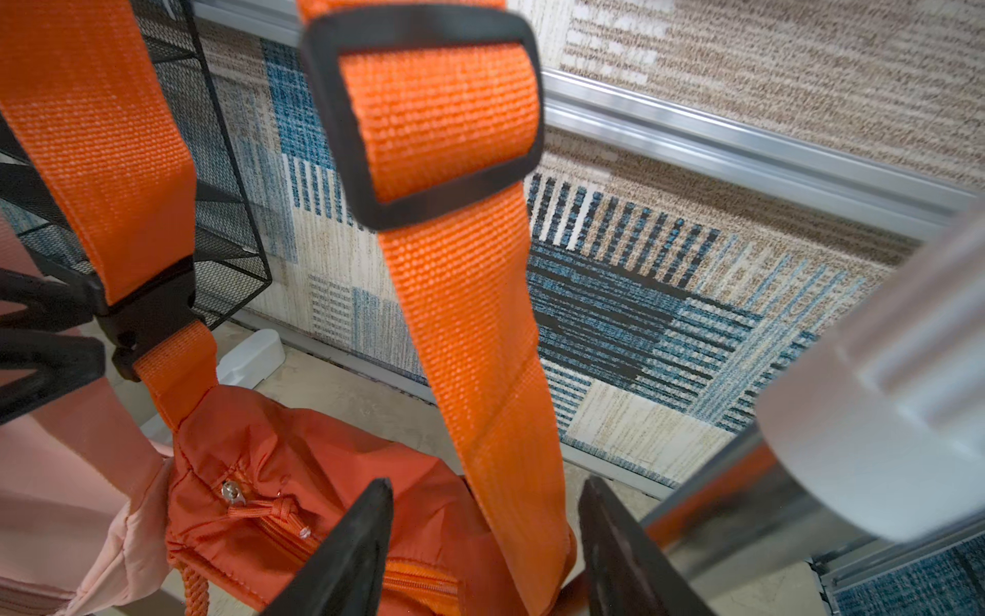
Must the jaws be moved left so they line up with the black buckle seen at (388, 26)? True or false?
true
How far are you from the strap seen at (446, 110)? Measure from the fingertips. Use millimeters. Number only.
89
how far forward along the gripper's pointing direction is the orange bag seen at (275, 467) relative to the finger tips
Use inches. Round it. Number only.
4
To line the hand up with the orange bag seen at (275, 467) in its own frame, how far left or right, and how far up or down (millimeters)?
left by 148 and down by 113
